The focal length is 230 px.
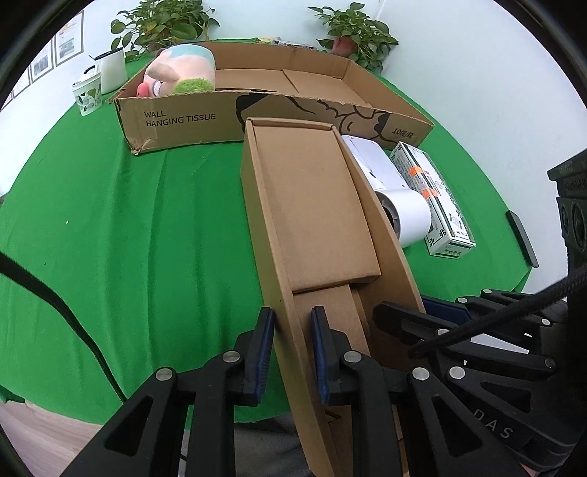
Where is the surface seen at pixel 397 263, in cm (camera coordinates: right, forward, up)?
(7.1, 14.3, -0.7)

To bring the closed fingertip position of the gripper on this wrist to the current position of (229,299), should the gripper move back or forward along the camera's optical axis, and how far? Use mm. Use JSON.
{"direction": "forward", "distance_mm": 54}

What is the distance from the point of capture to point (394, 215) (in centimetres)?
20.3

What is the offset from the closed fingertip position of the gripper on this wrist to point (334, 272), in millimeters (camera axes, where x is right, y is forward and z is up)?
(26, 16, 22)

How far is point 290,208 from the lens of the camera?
6.04 inches

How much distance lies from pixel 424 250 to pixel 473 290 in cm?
11.2

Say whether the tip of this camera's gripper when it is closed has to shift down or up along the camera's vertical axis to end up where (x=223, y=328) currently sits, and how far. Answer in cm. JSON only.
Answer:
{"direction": "down", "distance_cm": 2.7}

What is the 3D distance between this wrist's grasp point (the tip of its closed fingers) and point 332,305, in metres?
0.031

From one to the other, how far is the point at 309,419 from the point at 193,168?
0.287 m

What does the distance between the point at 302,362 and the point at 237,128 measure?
0.288 metres

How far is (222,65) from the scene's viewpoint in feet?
1.343

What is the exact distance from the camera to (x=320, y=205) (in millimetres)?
159

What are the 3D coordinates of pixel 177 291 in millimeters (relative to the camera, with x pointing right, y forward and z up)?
(-103, 178, -34)

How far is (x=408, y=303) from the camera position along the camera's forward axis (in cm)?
13.4

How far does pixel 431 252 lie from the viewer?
0.848ft

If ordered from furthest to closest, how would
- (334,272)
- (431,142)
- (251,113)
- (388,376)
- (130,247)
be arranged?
(431,142)
(251,113)
(130,247)
(334,272)
(388,376)

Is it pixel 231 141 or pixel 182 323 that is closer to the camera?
pixel 182 323

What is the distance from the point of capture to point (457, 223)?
0.250 m

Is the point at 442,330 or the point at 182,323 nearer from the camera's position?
the point at 442,330

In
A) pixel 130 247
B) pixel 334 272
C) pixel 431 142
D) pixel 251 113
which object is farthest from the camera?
pixel 431 142

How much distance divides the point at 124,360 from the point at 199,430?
15.7cm

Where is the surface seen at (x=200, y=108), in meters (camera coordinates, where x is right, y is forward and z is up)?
(-0.117, 0.220, 0.180)

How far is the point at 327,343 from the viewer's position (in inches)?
3.39

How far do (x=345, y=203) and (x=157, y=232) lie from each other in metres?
0.183

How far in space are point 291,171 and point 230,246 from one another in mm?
95

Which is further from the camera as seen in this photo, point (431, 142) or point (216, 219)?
point (431, 142)

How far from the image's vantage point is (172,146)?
10.17 inches
